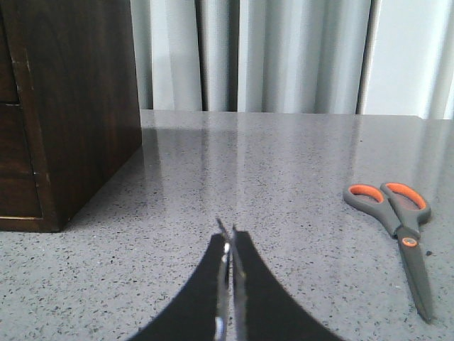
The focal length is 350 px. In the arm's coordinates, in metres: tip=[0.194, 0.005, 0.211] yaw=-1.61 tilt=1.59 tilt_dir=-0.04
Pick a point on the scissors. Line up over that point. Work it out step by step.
Scissors: at (406, 231)
Going straight down, the gripper lands: below the picture
Error right in the picture ≈ 0.151 m
Error up in the picture ≈ 0.162 m
Picture right, in the arm's axes = (cos(yaw), sin(yaw)) = (cos(-1.61), sin(-1.61)) = (-0.039, -0.999)
Picture up, in the arm's axes = (-sin(yaw), cos(yaw)) = (0.999, -0.039)
Move = error right × picture right + error up × picture up = 0.151 × (-0.039, -0.999) + 0.162 × (0.999, -0.039) = (0.156, -0.157) m
Goal = tip + move = (0.194, 0.005) + (0.156, -0.157) = (0.350, -0.152) m
Length of the move = √(0.156² + (-0.157)²) = 0.221 m
Lined up to begin with (within 0.02 m)? 0.221 ≥ 0.02, so no
